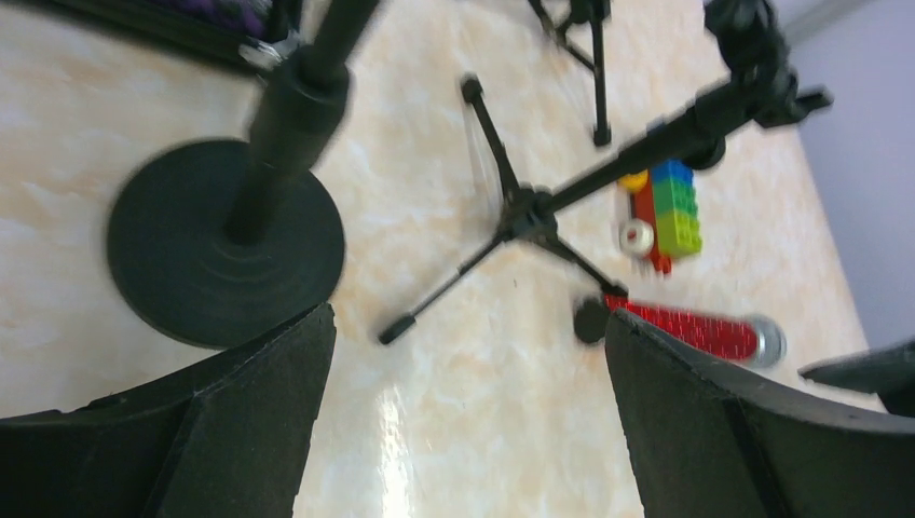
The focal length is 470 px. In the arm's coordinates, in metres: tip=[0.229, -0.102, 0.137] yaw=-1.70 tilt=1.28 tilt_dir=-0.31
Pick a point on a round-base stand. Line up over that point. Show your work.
Round-base stand: at (214, 290)
Going straight down, the gripper lands at: (341, 367)
Gap right in the image ≈ -0.068 m
Gap up in the image ≈ 0.027 m
Image right, in the arm's axes = (cos(yaw), sin(yaw)) = (cos(-1.70), sin(-1.70)) = (-0.129, -0.992)
Image up, in the arm's axes = (-sin(yaw), cos(yaw)) = (0.992, -0.129)
Move = gap right · image right + gap up · image up = -0.068 · (-0.129, -0.992) + 0.027 · (0.992, -0.129) = (0.036, 0.064) m
Goal = tip + move = (0.229, -0.102) + (0.036, 0.064) = (0.265, -0.038) m
Length of the move = √(0.036² + 0.064²) = 0.073 m
Lined up already (within 0.02 m)? 0.073 ≥ 0.02, so no
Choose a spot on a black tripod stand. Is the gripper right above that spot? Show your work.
Black tripod stand: at (758, 96)
Going straight down, the gripper lands at: (341, 367)
Gap right in the image ≈ 0.105 m
Gap up in the image ≈ 0.093 m
Image right, in the arm's axes = (cos(yaw), sin(yaw)) = (cos(-1.70), sin(-1.70)) = (-0.129, -0.992)
Image up, in the arm's axes = (-sin(yaw), cos(yaw)) = (0.992, -0.129)
Move = gap right · image right + gap up · image up = 0.105 · (-0.129, -0.992) + 0.093 · (0.992, -0.129) = (0.079, -0.116) m
Goal = tip + move = (0.229, -0.102) + (0.079, -0.116) = (0.308, -0.218) m
Length of the move = √(0.079² + (-0.116)²) = 0.140 m
Lined up (within 0.02 m)? 0.140 ≥ 0.02, so no
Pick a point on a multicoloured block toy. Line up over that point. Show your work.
Multicoloured block toy: at (658, 236)
Going straight down, the gripper lands at: (341, 367)
Gap right in the image ≈ 0.253 m
Gap up in the image ≈ 0.123 m
Image right, in the arm's axes = (cos(yaw), sin(yaw)) = (cos(-1.70), sin(-1.70)) = (-0.129, -0.992)
Image up, in the arm's axes = (-sin(yaw), cos(yaw)) = (0.992, -0.129)
Move = gap right · image right + gap up · image up = 0.253 · (-0.129, -0.992) + 0.123 · (0.992, -0.129) = (0.089, -0.267) m
Goal = tip + move = (0.229, -0.102) + (0.089, -0.267) = (0.318, -0.369) m
Length of the move = √(0.089² + (-0.267)²) = 0.281 m
Lined up already (within 0.02 m)? 0.281 ≥ 0.02, so no
